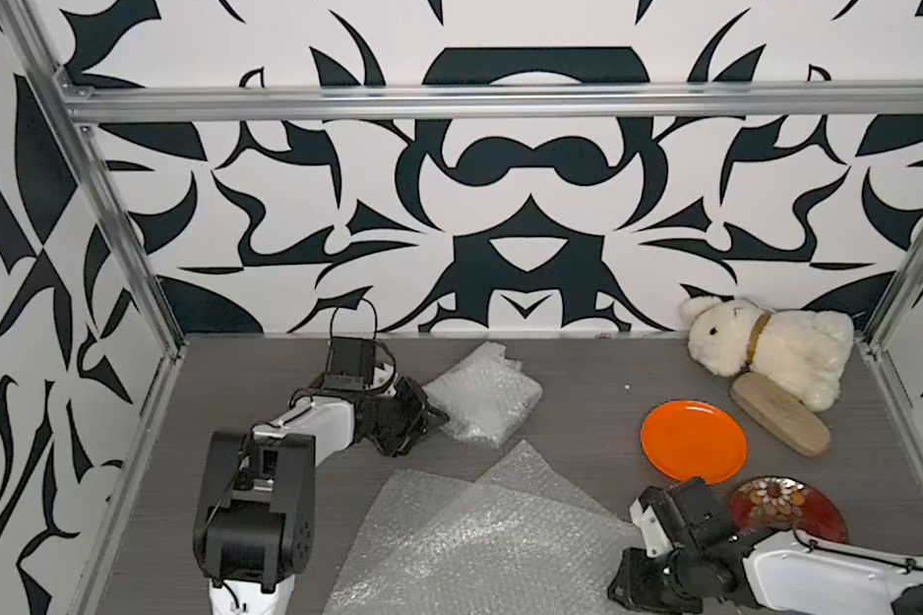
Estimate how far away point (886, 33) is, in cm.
90.1
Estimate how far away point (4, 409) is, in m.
0.87
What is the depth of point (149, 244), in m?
1.14
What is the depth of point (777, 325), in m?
1.12
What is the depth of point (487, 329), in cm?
127.1
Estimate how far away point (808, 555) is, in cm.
62.3
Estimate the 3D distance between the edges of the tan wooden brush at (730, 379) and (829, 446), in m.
0.17
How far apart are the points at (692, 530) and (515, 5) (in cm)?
63.1
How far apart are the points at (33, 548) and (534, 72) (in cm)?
86.5
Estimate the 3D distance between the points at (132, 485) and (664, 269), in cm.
87.0
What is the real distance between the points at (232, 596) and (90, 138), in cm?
68.8
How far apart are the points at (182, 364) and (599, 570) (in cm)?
74.9
